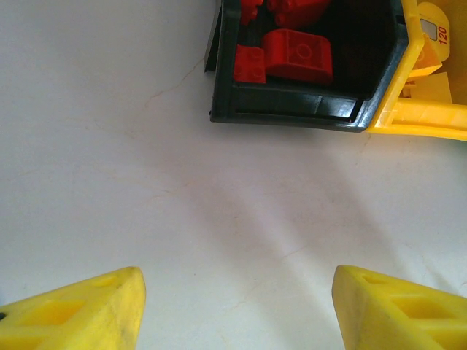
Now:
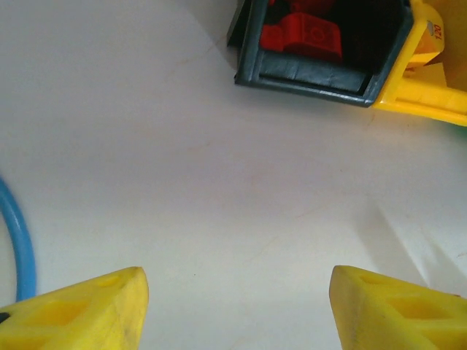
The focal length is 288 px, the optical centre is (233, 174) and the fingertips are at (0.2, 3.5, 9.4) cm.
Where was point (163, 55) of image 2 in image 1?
[134, 90]
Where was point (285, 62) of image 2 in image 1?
[265, 92]
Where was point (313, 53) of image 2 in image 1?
[299, 73]
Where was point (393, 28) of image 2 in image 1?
[386, 49]
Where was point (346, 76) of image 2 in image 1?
[335, 102]
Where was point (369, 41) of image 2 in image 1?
[361, 59]
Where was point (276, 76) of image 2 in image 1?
[255, 110]
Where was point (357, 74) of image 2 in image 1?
[347, 99]
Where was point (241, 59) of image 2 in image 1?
[215, 96]
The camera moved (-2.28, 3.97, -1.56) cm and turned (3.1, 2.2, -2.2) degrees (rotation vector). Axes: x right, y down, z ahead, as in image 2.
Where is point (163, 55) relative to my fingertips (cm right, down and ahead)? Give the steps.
Match in image 1: (134, 90)
Lens distortion: small
With the camera's turn undone = (134, 90) rotated by (-3.1, -2.2, 2.2) degrees = (126, 102)
Parallax in y = 102 − 55 = 47 px
Pixels from centre = 102 − 174 = -72 px
Depth = (focal length × move down − pixels from centre × move ahead) ÷ parallax = (288 × 3.97 − (-72) × (-1.56)) ÷ 47 = (1143.36 − 112.32) ÷ 47 = 1031.04 ÷ 47 = 21.9 cm
Right of the camera = (x − centre x) × depth ÷ focal length = (163 − 233) × 21.9 ÷ 288 = -5.3 cm
Down from the camera = (y − centre y) × depth ÷ focal length = (55 − 174) × 21.9 ÷ 288 = -9.0 cm
Offset = (right, down, depth) − fingertips = (-5.3, -9.0, 21.9) − (0.2, 3.5, 9.4) = (-5.5, -12.5, 12.5) cm
Between the fingers? no
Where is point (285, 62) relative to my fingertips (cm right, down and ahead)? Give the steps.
Match in image 1: (265, 92)
Lens distortion: small
With the camera's turn undone = (265, 92) rotated by (-3.1, -2.2, 2.2) degrees = (256, 110)
Parallax in y = 110 − 62 = 48 px
Pixels from centre = 110 − 174 = -64 px
Depth = (focal length × move down − pixels from centre × move ahead) ÷ parallax = (288 × 3.97 − (-64) × (-1.56)) ÷ 48 = (1143.36 − 99.84) ÷ 48 = 1043.52 ÷ 48 = 21.7 cm
Right of the camera = (x − centre x) × depth ÷ focal length = (285 − 233) × 21.7 ÷ 288 = 3.9 cm
Down from the camera = (y − centre y) × depth ÷ focal length = (62 − 174) × 21.7 ÷ 288 = -8.4 cm
Offset = (right, down, depth) − fingertips = (3.9, -8.4, 21.7) − (0.2, 3.5, 9.4) = (3.7, -11.9, 12.3) cm
Between the fingers? no
